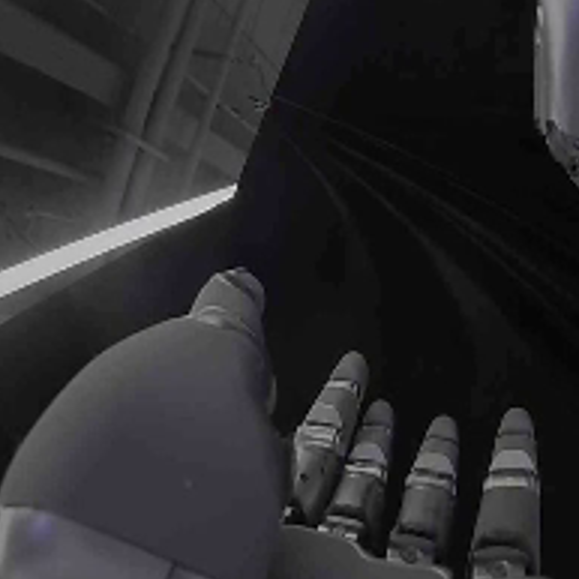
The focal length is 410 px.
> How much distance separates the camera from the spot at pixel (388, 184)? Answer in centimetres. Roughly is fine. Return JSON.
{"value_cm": 112}
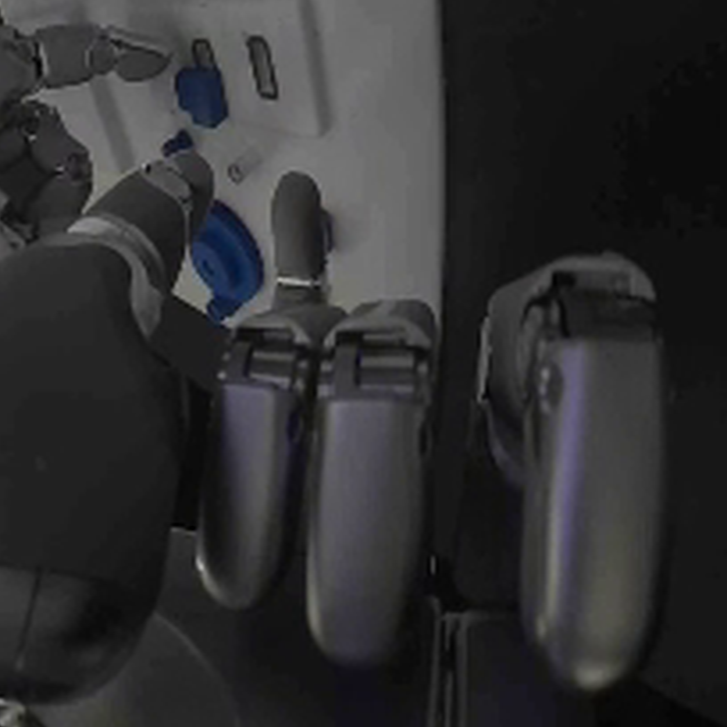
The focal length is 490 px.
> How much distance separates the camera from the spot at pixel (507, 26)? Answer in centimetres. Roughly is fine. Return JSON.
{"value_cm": 14}
